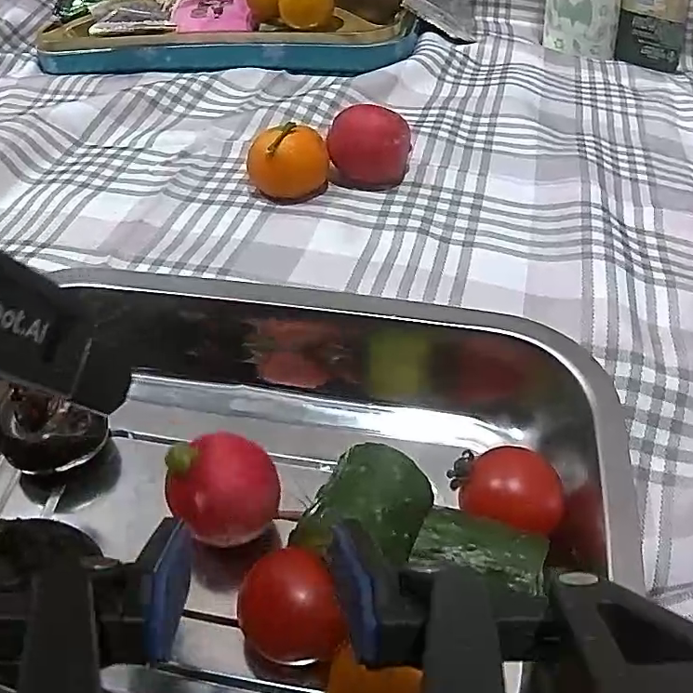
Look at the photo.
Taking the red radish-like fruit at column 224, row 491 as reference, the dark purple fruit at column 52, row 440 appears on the left side in the photo.
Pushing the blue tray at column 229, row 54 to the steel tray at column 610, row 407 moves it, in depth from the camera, closer
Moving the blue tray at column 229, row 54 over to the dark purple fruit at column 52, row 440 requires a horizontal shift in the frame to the left.
